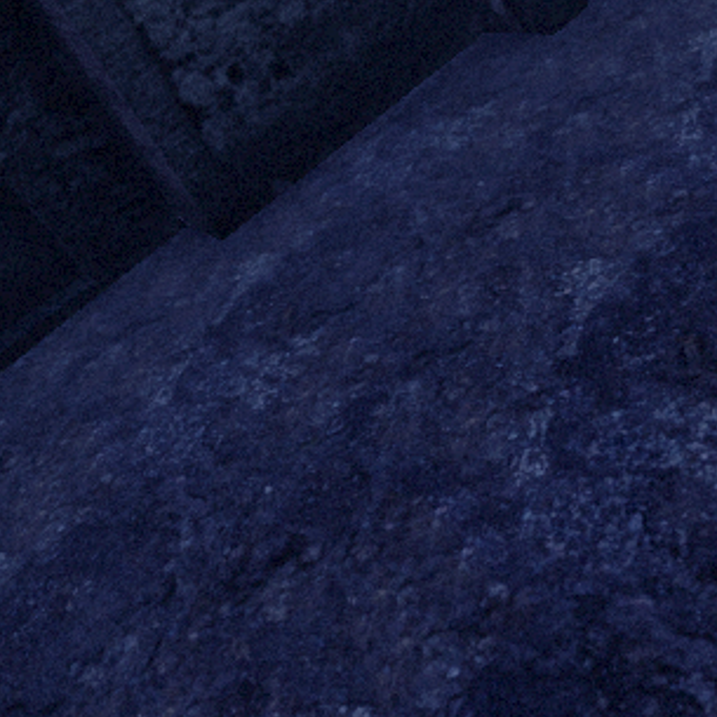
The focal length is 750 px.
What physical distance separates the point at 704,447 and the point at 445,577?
1518 mm

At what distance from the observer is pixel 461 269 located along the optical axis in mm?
5798

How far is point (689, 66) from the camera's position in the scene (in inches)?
257

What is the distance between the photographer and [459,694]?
3375 mm

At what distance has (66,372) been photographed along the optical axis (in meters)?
7.29

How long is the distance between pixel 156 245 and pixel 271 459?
4.06 m

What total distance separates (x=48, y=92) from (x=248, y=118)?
1746 millimetres

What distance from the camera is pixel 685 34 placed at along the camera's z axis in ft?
23.0

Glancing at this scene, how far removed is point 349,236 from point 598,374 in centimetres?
316

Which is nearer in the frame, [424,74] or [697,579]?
[697,579]

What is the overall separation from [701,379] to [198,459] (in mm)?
3439

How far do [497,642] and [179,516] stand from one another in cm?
250

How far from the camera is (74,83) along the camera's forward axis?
24.7 ft

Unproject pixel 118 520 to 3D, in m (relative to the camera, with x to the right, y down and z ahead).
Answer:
(-1.61, 1.13, 5.40)

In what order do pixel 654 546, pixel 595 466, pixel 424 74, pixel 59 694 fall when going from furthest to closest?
pixel 424 74 → pixel 59 694 → pixel 595 466 → pixel 654 546

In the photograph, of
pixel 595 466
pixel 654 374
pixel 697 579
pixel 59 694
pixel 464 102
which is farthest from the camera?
pixel 464 102

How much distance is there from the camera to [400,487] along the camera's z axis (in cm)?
446

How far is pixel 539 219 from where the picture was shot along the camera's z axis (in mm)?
5827

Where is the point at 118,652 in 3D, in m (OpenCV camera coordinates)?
(-1.36, 1.72, 4.52)

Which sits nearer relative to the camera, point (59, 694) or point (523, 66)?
point (59, 694)

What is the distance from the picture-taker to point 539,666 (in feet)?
10.8

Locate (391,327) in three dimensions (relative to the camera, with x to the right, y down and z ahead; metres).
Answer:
(0.28, -0.21, 5.65)

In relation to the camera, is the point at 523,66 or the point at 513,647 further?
the point at 523,66
